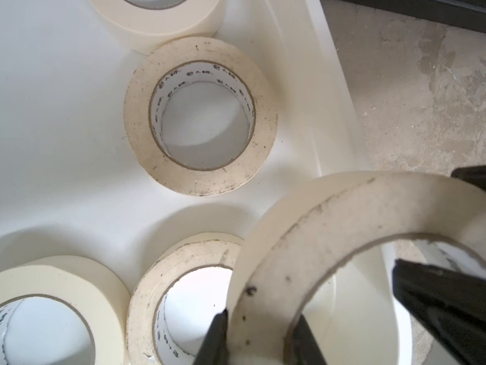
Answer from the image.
The true width of the art tape roll at (191, 60) is 0.113 m.
Relative to the camera, the top cream-beige masking tape roll at (147, 19) sits at a depth of 0.213 m.
The 3D distance between the art tape roll at (191, 60) and the top cream-beige masking tape roll at (147, 19) comes to 0.044 m.
